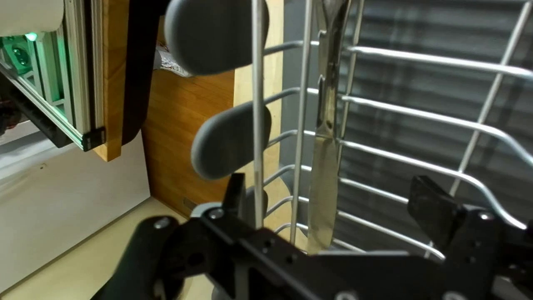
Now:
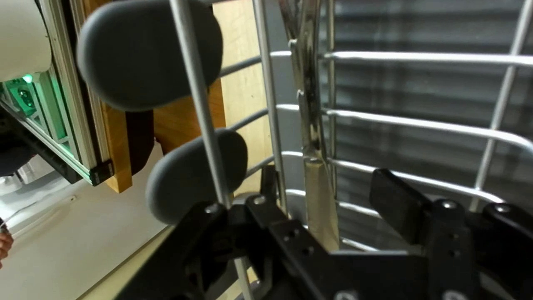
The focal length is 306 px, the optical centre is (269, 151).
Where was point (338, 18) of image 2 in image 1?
[364, 18]
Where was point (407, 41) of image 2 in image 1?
[418, 45]
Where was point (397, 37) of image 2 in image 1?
[410, 40]
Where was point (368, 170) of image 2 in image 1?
[369, 152]
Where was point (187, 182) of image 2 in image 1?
[228, 142]
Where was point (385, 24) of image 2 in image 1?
[400, 29]
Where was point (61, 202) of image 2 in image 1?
[29, 170]
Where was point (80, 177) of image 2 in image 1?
[71, 141]
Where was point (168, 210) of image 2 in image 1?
[210, 164]
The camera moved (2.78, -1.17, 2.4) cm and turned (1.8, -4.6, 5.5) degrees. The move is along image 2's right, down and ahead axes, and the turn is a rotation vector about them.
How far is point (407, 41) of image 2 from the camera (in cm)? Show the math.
Match in image 1: (418, 45)
Lens distortion: small
With the camera's turn undone = (418, 45) rotated by (-1.8, 4.6, -5.5) degrees = (437, 36)
Shift in x = 437 − 407 = 30 px
Pixels from centre = 437 − 269 = 168 px
Depth = (focal length × move right − pixels from centre × move ahead) / shift = (306 × 2.78 − 168 × 2.4) / 30 = (850.68 − 403.2) / 30 = 447.48 / 30 = 14.9 cm
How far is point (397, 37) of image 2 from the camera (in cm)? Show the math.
Match in image 1: (410, 40)
Lens distortion: small
With the camera's turn undone = (410, 40) rotated by (-1.8, 4.6, -5.5) degrees = (428, 32)
Shift in x = 428 − 397 = 31 px
Pixels from centre = 428 − 269 = 159 px
Depth = (focal length × move right − pixels from centre × move ahead) / shift = (306 × 2.78 − 159 × 2.4) / 31 = (850.68 − 381.6) / 31 = 469.08 / 31 = 15.1 cm
